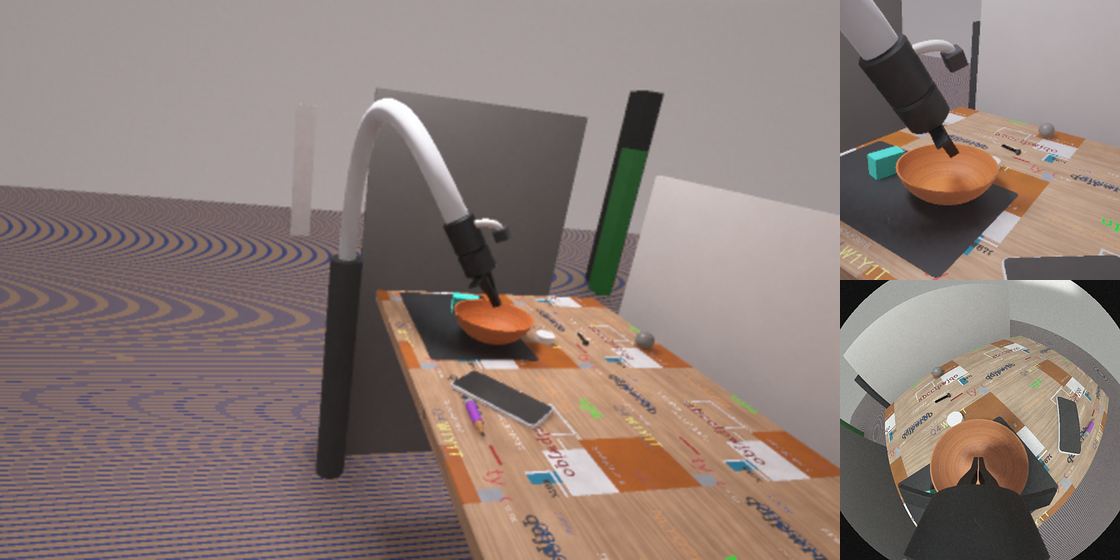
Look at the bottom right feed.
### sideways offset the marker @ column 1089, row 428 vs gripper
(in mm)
296 millimeters to the right.

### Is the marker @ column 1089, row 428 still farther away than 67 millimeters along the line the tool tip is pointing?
No.

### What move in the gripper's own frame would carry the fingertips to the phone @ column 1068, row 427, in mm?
219 millimeters to the right, then 33 millimeters up, then 62 millimeters forward.

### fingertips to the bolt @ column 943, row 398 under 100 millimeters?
No.

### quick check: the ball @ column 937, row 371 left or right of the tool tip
Left.

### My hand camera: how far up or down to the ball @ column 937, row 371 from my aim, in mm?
207 millimeters up.

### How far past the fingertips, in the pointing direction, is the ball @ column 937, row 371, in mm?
Around 211 millimeters.

